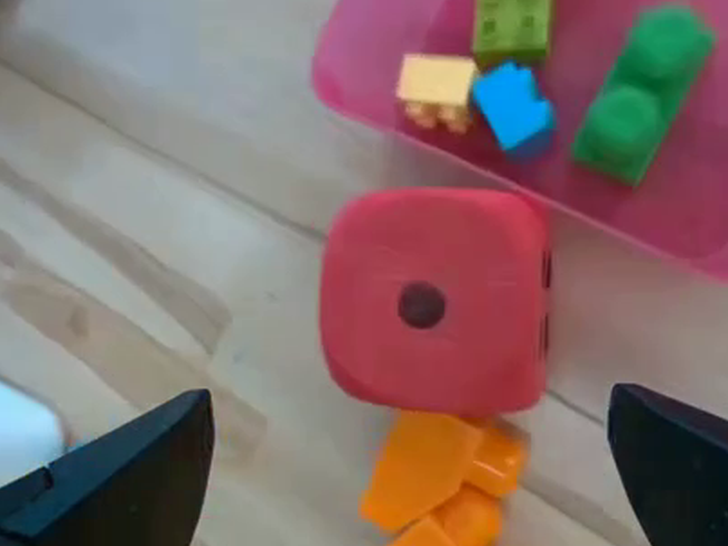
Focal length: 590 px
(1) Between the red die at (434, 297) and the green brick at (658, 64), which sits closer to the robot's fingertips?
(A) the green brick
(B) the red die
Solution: (B) the red die
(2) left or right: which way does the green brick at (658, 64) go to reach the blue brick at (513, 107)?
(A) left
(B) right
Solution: (A) left
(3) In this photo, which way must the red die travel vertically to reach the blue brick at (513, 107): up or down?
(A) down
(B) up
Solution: (B) up
